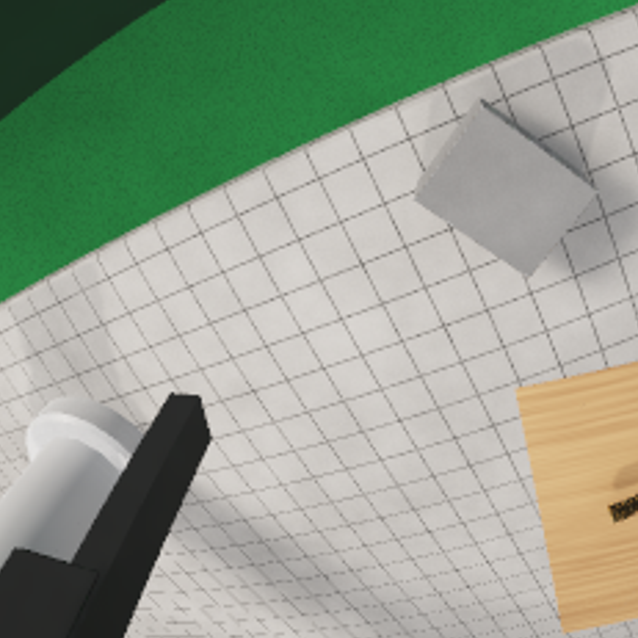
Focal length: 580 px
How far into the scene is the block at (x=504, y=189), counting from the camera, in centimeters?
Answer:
roughly 18.5 cm
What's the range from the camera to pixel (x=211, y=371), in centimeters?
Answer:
roughly 28.3 cm
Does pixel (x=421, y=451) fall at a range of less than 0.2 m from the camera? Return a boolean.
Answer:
false
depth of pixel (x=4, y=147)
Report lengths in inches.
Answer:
roughly 42.5 in
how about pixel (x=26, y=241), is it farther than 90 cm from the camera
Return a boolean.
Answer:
true
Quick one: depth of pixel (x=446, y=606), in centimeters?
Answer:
roughly 34.1 cm
